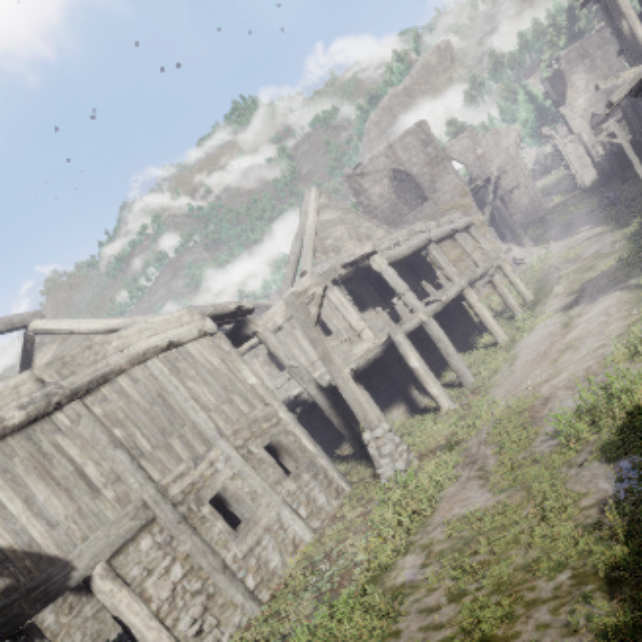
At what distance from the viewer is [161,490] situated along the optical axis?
11020 mm

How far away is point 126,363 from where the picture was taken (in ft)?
40.7

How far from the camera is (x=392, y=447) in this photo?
13643 mm

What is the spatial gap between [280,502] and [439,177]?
30.3 m

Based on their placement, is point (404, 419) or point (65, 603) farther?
point (404, 419)

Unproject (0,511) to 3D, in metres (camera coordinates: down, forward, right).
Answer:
(2.80, 8.89, -4.65)

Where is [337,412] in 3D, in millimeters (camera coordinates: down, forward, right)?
(2557, 16933, 471)

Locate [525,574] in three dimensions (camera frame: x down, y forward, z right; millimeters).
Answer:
(2789, 6534, 2246)

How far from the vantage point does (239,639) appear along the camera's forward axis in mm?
10102

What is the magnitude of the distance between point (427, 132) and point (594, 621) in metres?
37.1

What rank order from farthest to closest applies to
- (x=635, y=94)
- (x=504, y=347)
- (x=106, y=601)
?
1. (x=504, y=347)
2. (x=635, y=94)
3. (x=106, y=601)

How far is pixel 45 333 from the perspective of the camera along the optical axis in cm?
1696

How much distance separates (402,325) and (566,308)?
6440 millimetres

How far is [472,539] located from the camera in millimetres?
8132

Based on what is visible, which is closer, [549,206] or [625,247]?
[625,247]

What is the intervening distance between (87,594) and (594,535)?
17.1 m

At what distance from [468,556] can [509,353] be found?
514 inches

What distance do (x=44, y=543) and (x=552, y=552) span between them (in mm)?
7115

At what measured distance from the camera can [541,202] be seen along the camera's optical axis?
6038 cm

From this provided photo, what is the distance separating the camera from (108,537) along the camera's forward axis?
31.9 feet

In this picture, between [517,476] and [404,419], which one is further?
[404,419]

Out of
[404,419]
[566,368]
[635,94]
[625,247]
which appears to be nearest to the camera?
[566,368]

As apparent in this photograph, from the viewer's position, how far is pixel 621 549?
5854 mm
